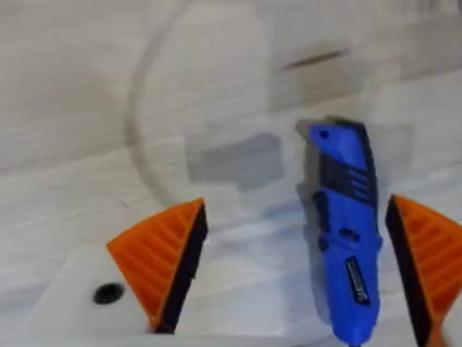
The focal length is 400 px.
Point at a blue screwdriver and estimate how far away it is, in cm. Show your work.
Pixel: (348, 252)
Edge pixels: (319, 241), (379, 236)
Apparent size = √((379 - 319)² + (241 - 236)²) = 60 px
Physical size ≈ 4.9 cm
Depth = focal length × physical size / apparent size = 400 × 4.9 / 60 = 32.7 cm
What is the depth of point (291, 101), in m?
0.323
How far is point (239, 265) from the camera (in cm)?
35.6
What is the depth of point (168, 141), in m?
0.316
